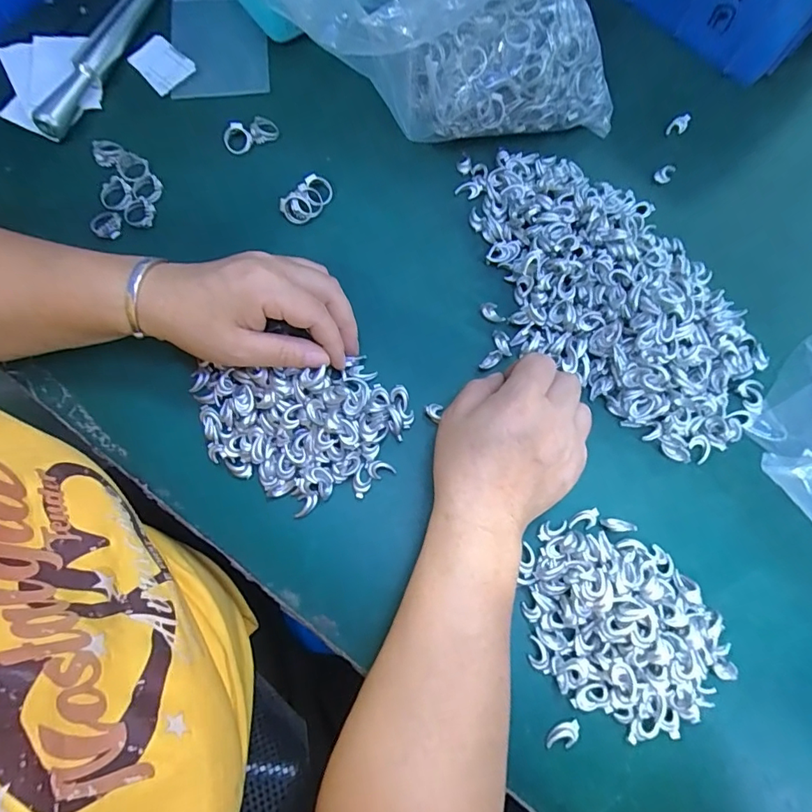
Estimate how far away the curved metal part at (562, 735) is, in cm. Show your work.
Endpoints: (546, 736), (579, 736)
True span ≈ 1.9 cm
Span in pixels = 579 − 546 = 33 px
Focal length ≈ 490 px
Distance = focal length × true span / span in pixels = 490 × 1.9 / 33 = 28.2 cm
